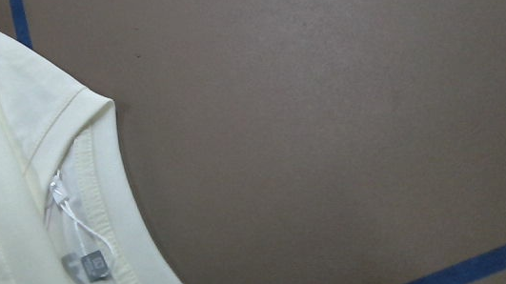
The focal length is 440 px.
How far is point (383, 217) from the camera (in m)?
0.23
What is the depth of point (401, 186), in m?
0.23
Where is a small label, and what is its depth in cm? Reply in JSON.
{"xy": [93, 262], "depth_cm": 24.7}
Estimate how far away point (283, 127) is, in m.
0.25
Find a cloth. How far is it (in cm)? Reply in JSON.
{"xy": [2, 122], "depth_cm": 29.2}
